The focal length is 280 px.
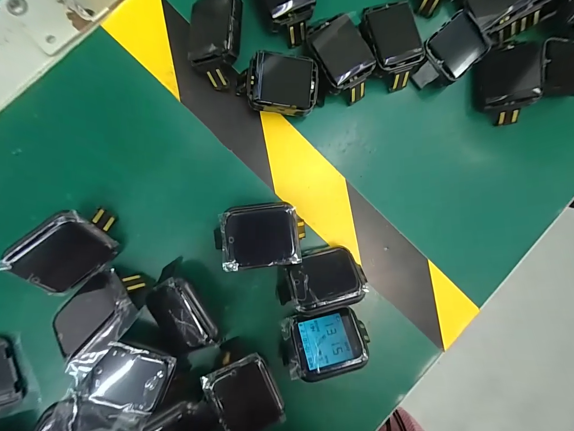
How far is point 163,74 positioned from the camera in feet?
0.547

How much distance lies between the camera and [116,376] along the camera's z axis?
150 mm

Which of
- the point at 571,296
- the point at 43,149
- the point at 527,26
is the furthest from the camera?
the point at 571,296

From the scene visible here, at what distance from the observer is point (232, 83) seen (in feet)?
0.560

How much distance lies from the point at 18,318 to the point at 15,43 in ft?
0.507

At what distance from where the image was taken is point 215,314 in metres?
0.171

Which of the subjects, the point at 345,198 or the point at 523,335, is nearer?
the point at 345,198

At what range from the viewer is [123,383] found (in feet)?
0.493

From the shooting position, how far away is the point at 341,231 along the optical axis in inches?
7.14

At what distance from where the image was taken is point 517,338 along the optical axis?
4.364ft

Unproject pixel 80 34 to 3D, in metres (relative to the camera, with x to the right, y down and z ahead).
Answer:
(-0.118, -0.104, 0.160)

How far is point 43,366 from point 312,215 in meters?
0.177

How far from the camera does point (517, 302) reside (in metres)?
1.340

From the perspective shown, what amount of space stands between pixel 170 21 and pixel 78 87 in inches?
2.63

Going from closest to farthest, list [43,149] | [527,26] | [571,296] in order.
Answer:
[43,149] → [527,26] → [571,296]

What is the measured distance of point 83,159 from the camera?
166 millimetres

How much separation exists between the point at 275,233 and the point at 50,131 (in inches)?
5.60

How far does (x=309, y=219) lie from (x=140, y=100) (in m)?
0.125

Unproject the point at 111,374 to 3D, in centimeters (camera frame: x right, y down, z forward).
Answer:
(-9.3, 8.4, 14.8)

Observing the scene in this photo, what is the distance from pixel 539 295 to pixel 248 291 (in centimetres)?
167.5

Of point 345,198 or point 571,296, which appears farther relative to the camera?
point 571,296

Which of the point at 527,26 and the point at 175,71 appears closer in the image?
the point at 175,71

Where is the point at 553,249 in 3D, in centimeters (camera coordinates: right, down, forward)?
(119.7, 15.4, 125.8)
